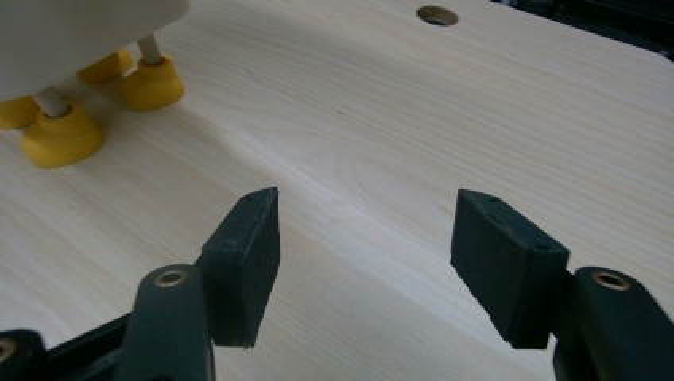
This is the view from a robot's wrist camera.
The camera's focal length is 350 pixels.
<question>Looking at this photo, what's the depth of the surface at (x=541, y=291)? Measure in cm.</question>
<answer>7.1</answer>
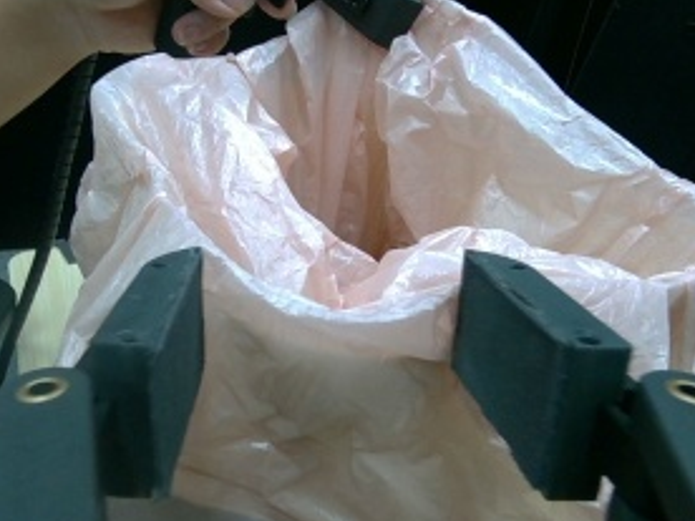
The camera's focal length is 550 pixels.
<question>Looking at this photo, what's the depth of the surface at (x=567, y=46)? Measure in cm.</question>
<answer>160.6</answer>
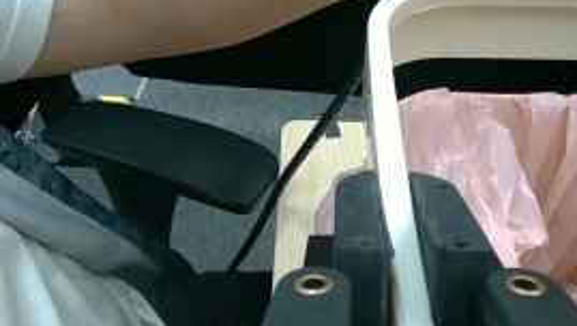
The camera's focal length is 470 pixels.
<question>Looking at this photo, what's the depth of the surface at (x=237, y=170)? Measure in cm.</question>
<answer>49.3</answer>
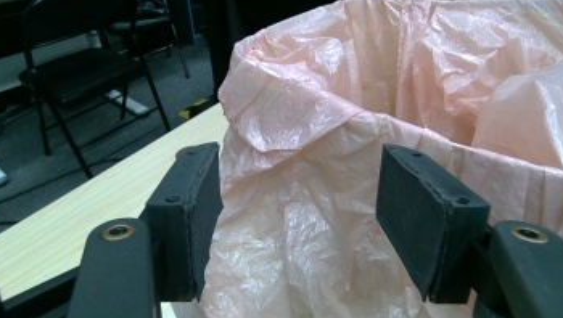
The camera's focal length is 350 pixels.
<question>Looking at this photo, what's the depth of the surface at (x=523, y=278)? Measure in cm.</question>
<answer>5.7</answer>
